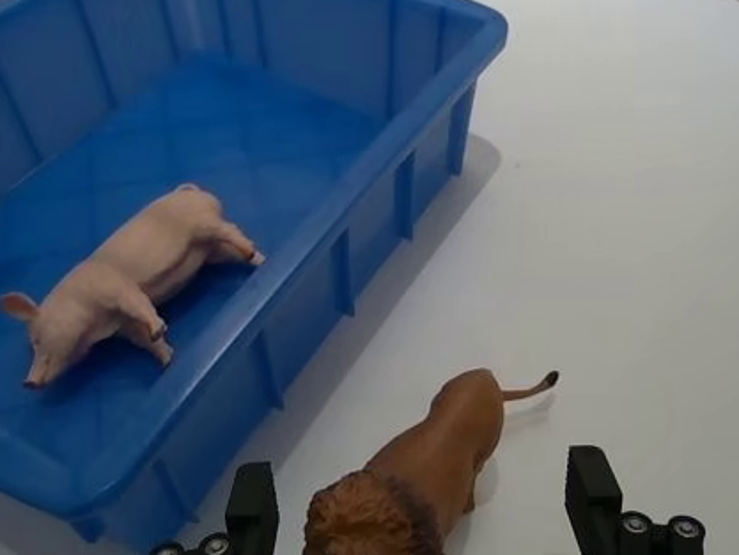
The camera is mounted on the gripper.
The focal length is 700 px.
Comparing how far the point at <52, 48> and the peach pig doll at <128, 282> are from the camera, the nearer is the peach pig doll at <128, 282>.
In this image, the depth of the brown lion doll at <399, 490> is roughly 160 millimetres.
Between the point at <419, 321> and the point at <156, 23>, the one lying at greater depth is the point at <156, 23>.
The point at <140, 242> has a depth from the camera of 253 millimetres.
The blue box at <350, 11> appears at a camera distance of 310 millimetres.
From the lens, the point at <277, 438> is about 240 millimetres away.
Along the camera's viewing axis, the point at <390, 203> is 266 millimetres out.
